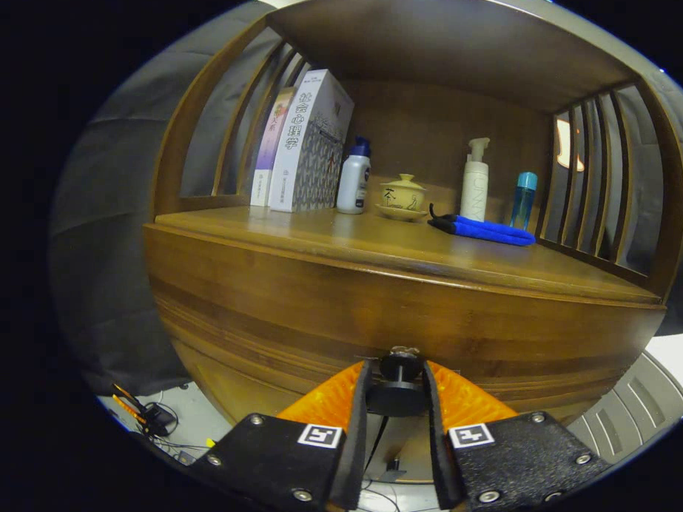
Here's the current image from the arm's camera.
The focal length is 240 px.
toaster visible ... No.
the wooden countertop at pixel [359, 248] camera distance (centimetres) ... 15.0
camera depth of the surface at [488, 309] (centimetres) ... 12.5
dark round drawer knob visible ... Yes.
